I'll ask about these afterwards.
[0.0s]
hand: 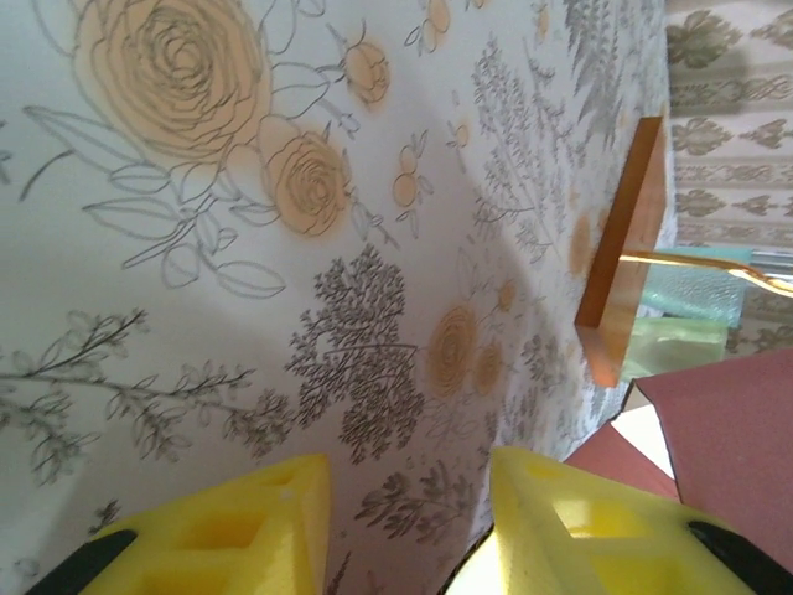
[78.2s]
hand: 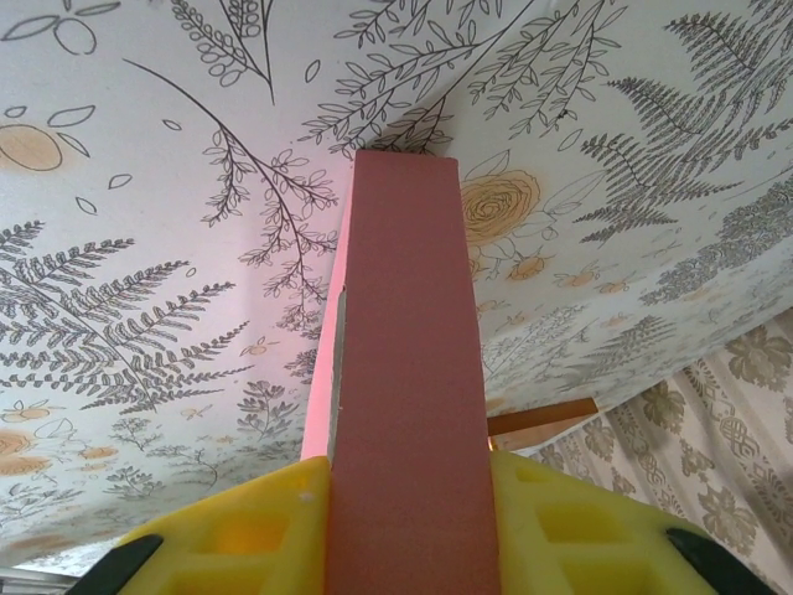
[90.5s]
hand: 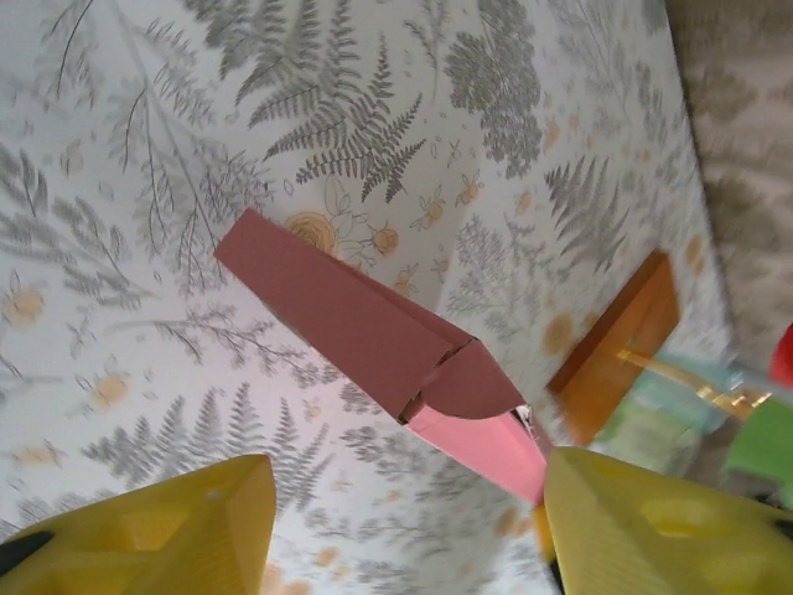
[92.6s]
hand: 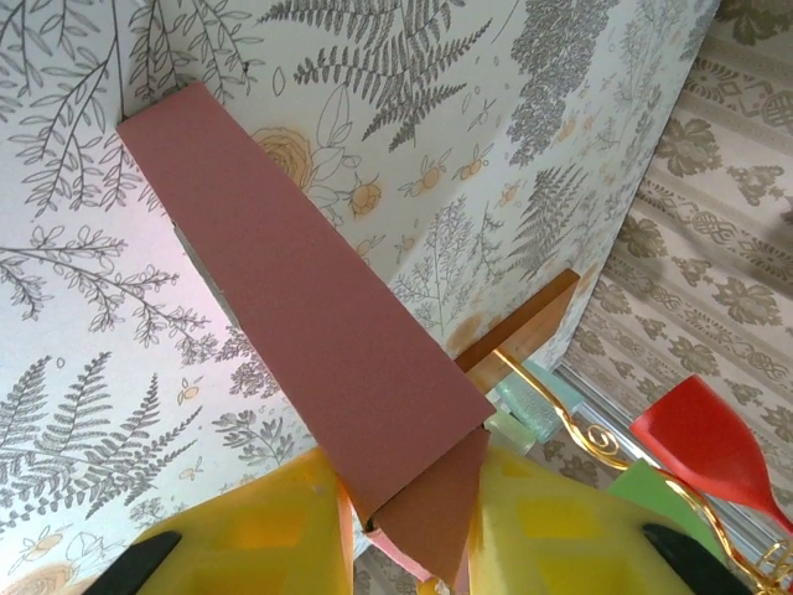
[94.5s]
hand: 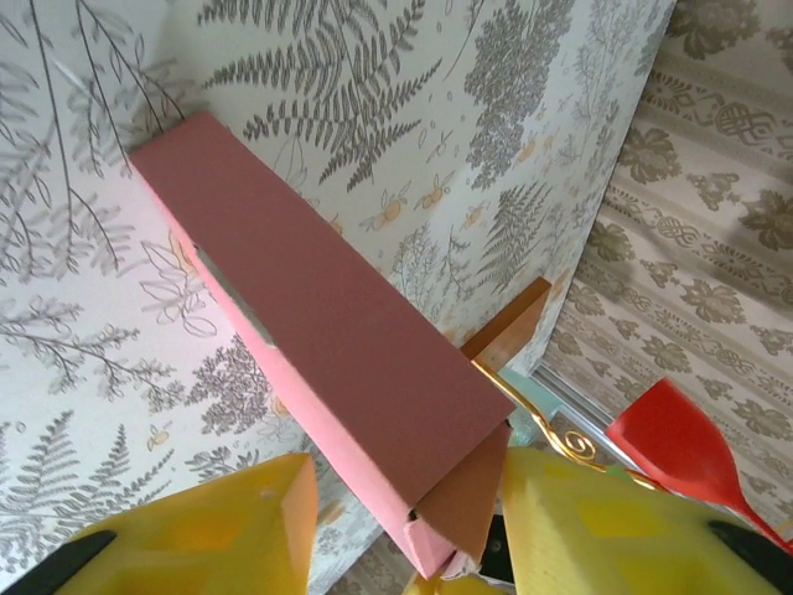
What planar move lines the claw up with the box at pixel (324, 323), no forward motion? 1.8 centimetres left and 2.3 centimetres up to line up with the box at pixel (324, 323).
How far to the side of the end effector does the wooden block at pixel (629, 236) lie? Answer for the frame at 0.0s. That's 17.6 centimetres right.
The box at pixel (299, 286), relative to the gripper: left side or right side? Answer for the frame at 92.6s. I'm going with left.
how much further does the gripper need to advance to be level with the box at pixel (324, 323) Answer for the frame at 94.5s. Something like 2.0 centimetres.
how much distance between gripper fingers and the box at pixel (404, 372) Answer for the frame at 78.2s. 2.1 centimetres from the fingertips.
